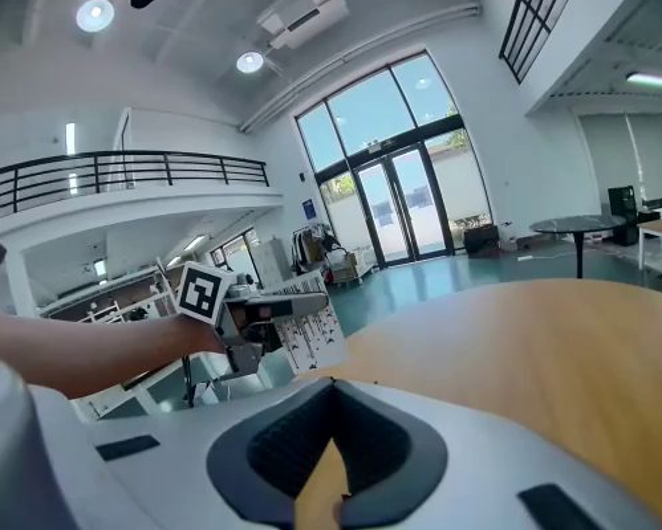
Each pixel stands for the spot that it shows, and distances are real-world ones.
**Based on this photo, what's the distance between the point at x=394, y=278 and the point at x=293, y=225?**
about 271 cm

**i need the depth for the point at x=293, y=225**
about 475 cm

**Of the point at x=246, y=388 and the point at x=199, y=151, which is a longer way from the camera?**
the point at x=199, y=151

